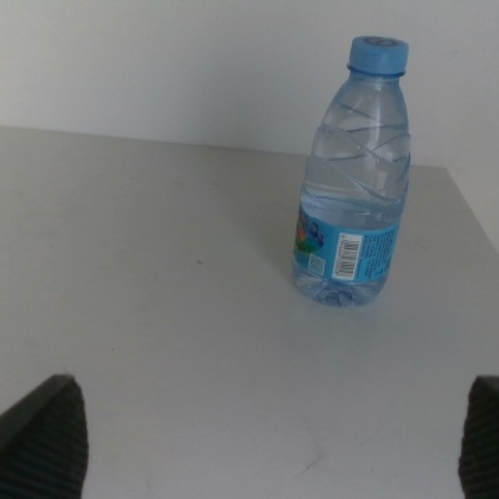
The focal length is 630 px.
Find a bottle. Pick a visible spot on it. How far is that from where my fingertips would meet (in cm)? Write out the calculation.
Where the fingertips would meet: pixel (279, 415), depth: about 11.9 cm
Bottle: pixel (354, 187), depth: about 37.7 cm
Ahead = object depth - fingertip depth = 37.7 - 11.9 = 25.8 cm
Right of the fingertips: about 5.9 cm
Down from the fingertips: about -6.8 cm
Total distance = sqrt(ahead^2 + right^2 + down^2) = sqrt(25.8^2 + 5.9^2 + (-6.8)^2) = 27.3 cm
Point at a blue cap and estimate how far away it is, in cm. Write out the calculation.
Pixel: (379, 54)
Edges: (350, 51), (405, 60)
Size in the image = sqrt((405 - 350)^2 + (60 - 51)^2) = 56 px
True size: about 3.1 cm
Distance from the camera = focal length * true size / size in the image = 630 * 3.1 / 56 = 34.9 cm
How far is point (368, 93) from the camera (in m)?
0.36
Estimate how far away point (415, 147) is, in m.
0.63
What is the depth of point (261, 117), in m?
0.62
